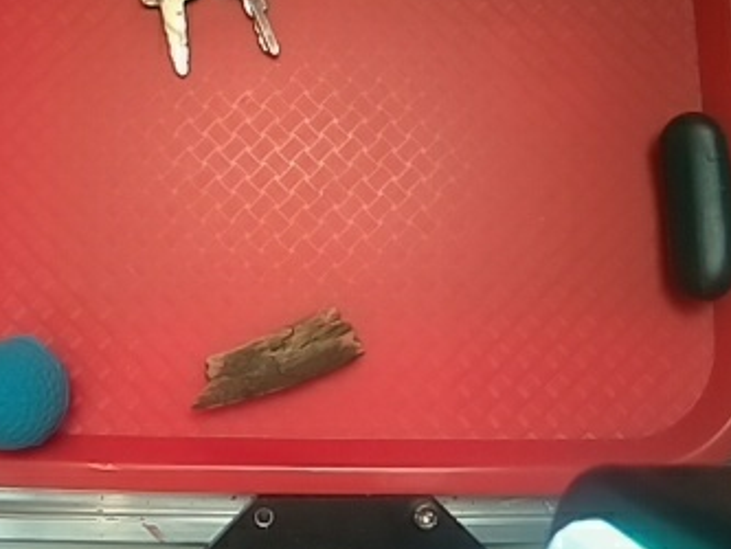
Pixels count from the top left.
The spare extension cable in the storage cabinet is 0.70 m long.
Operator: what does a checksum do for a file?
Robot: It lets you check whether the file's data has changed or been corrupted.
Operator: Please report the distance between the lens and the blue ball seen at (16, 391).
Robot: approximately 10.3 in
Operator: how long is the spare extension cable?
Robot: The spare extension cable is 0.70 m long.
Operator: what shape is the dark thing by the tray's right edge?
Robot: It's an elongated capsule shape with rounded ends.
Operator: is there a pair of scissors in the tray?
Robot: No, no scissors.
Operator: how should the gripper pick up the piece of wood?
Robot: Grip it gently across its narrow width near the middle, since the rough edges could crumble.
